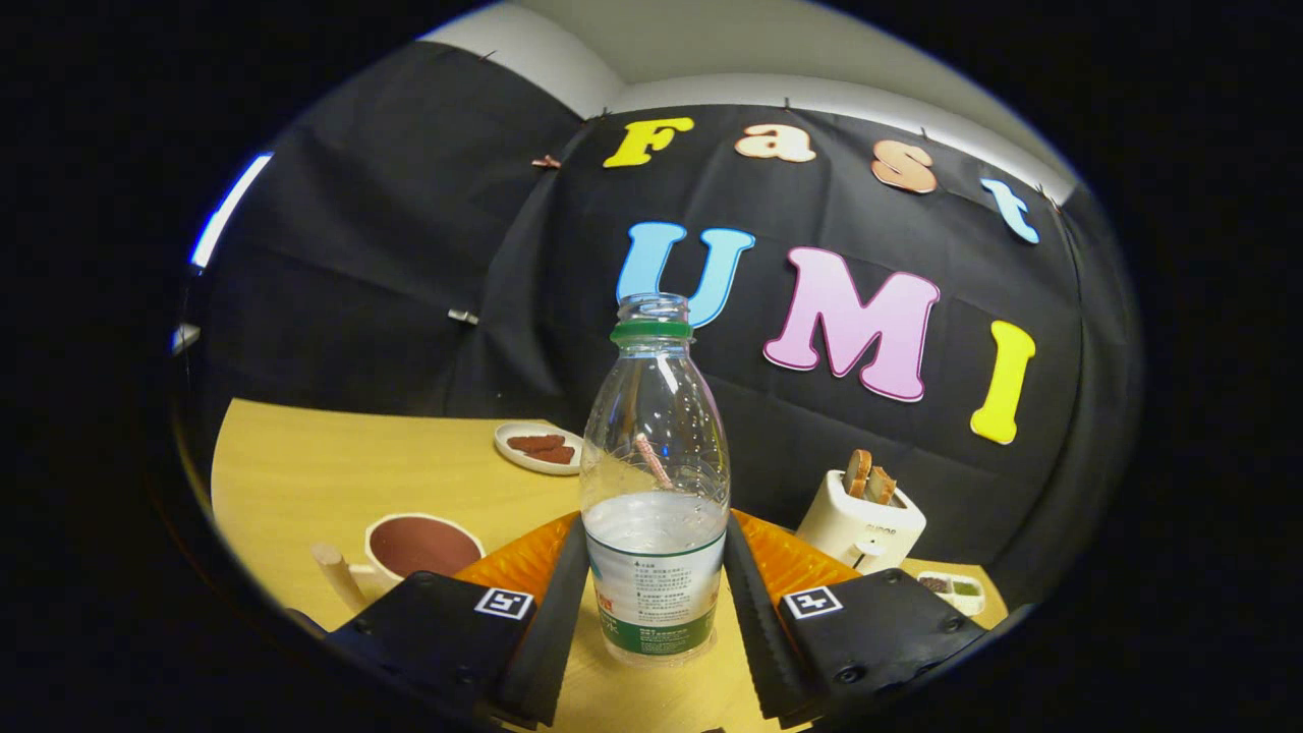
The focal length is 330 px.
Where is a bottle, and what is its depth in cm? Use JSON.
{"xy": [656, 489], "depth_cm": 10.6}
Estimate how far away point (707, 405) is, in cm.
11.8
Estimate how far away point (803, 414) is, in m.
0.605
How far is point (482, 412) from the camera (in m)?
1.021
